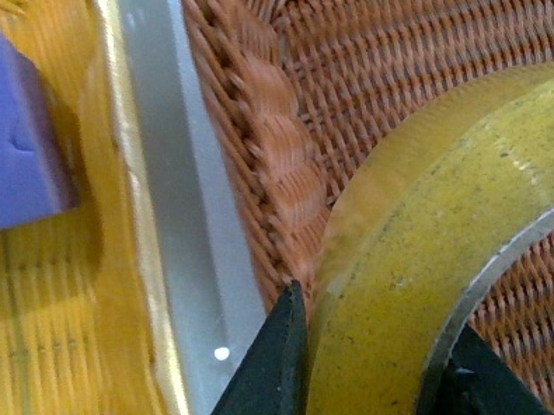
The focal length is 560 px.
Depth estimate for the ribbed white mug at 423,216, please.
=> not in the image
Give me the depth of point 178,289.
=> 9.0 inches
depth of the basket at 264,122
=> 7.2 inches
